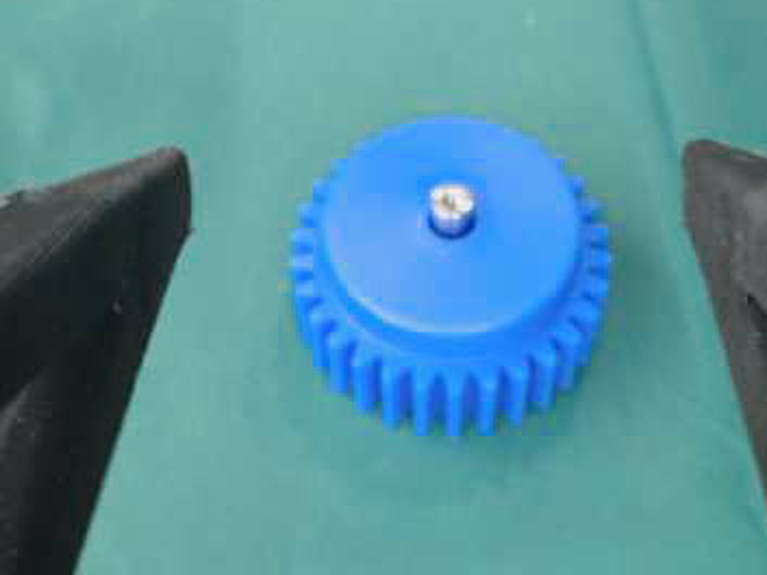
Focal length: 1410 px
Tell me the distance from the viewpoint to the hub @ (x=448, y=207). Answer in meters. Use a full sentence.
The distance between the lens and the hub @ (x=448, y=207) is 0.377m.
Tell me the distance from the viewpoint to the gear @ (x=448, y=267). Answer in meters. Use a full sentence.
The distance between the lens and the gear @ (x=448, y=267) is 0.374m.
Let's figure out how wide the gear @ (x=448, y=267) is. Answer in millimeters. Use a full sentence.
The estimated width of the gear @ (x=448, y=267) is 88mm.
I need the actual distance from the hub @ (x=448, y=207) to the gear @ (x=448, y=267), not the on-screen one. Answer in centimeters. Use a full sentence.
A straight line from the hub @ (x=448, y=207) to the gear @ (x=448, y=267) would be 1.6cm long.
